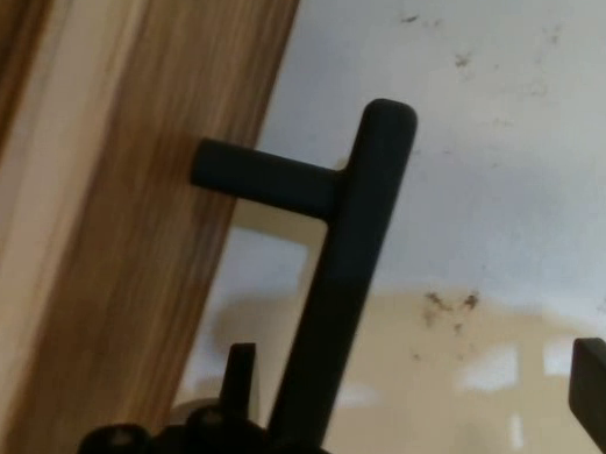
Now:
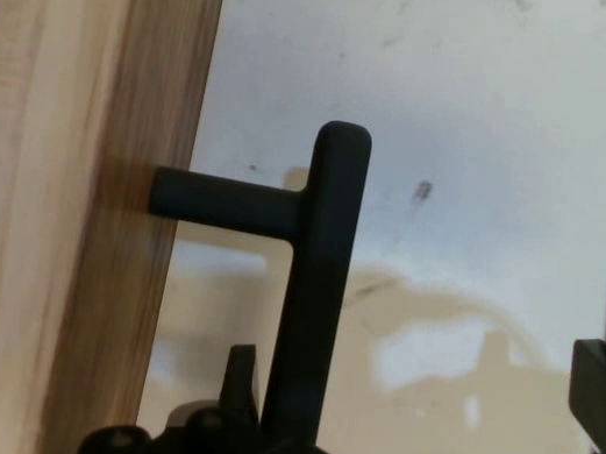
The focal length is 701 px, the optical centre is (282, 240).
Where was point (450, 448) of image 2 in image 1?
out of view
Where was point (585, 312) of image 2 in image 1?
out of view
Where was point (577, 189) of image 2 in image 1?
out of view
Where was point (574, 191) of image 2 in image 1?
out of view
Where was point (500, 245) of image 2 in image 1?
out of view
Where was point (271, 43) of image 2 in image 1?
out of view
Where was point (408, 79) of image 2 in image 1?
out of view
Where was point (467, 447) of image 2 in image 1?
out of view
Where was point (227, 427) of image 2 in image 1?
on the gripper
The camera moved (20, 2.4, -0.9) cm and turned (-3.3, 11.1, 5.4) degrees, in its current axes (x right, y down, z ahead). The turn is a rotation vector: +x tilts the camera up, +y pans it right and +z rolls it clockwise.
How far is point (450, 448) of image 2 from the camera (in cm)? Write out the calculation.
Same point in image 1: out of view, so can't triangulate
Estimated depth ≈ 25.0 cm
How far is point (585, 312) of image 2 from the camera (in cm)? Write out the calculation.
Same point in image 1: out of view, so can't triangulate
Estimated depth ≈ 25.3 cm
